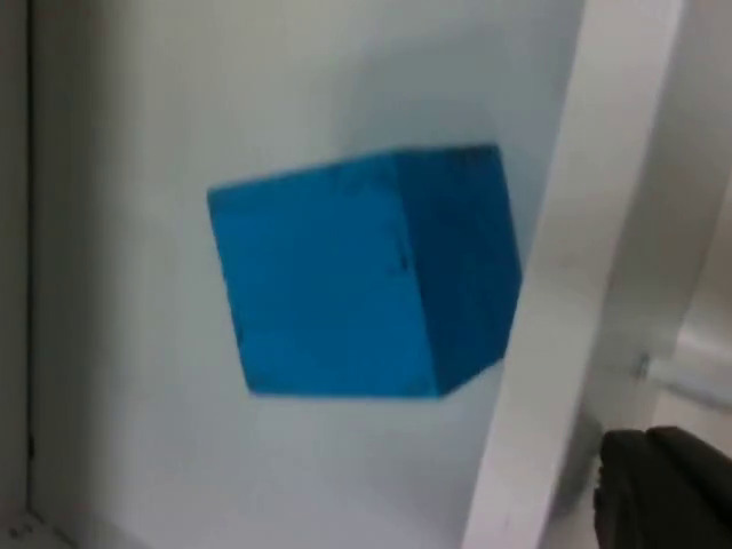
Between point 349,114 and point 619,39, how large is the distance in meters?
0.119

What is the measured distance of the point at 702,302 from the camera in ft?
0.472

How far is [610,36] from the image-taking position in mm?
92

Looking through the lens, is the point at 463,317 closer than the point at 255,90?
Yes

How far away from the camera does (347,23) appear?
19.8 centimetres

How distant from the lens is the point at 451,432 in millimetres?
194

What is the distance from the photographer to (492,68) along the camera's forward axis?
175 mm

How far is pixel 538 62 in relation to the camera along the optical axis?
165mm

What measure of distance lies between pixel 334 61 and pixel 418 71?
28 millimetres

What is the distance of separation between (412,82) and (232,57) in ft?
0.212

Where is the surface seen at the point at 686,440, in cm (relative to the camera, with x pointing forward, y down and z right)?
(11.2, 2.4, 5.0)

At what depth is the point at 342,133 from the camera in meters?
0.205

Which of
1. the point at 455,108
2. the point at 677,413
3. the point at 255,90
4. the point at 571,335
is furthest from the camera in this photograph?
the point at 255,90

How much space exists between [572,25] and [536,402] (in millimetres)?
95

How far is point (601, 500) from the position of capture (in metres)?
0.119

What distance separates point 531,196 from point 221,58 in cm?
11.3

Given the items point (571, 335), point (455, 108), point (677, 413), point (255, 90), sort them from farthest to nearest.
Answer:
point (255, 90), point (455, 108), point (677, 413), point (571, 335)

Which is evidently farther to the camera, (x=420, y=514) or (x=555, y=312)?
(x=420, y=514)

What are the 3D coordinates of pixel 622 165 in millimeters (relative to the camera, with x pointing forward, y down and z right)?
(94, -16, 33)

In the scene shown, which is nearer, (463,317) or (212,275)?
(463,317)

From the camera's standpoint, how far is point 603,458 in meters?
0.117

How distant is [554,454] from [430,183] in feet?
0.208

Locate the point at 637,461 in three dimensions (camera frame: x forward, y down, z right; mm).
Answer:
(103, 26, 39)
